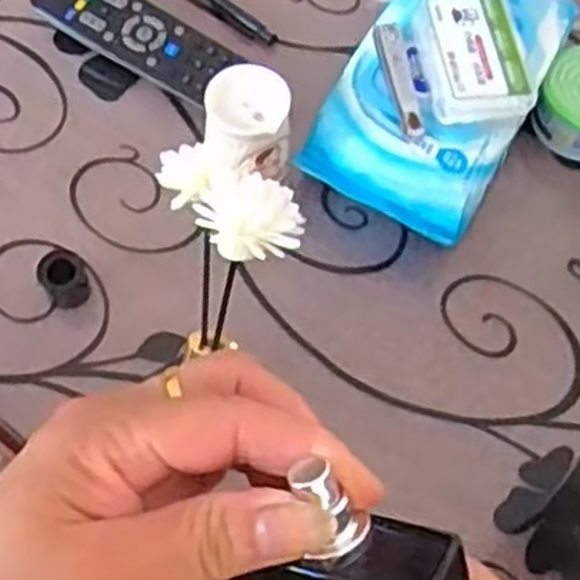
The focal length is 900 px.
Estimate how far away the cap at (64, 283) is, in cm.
49.8
